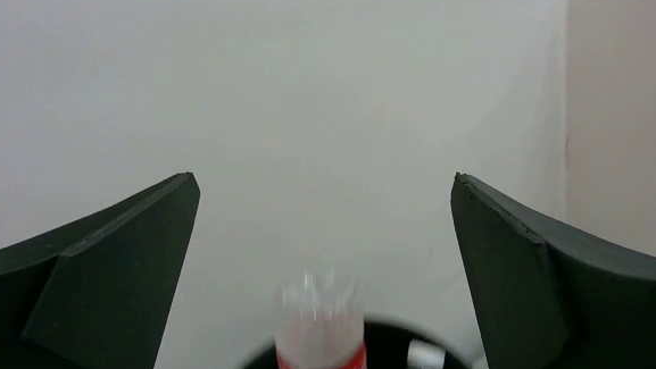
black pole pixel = black pole not found
red-labelled bottle pixel = 321,346
